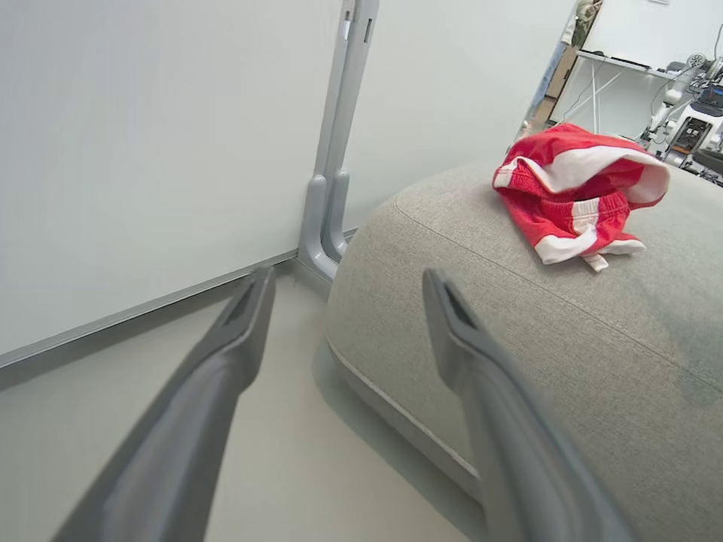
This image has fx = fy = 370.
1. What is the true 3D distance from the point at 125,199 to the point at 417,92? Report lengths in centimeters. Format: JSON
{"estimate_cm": 60.3}
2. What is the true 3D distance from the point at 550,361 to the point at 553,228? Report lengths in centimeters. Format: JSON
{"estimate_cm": 12.2}
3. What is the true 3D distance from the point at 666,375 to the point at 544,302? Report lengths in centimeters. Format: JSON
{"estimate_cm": 10.3}
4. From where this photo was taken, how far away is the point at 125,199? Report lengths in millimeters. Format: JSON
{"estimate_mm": 422}
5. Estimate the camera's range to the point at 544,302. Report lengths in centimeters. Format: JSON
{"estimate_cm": 33.7}
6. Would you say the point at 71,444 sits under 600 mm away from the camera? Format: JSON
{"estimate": true}
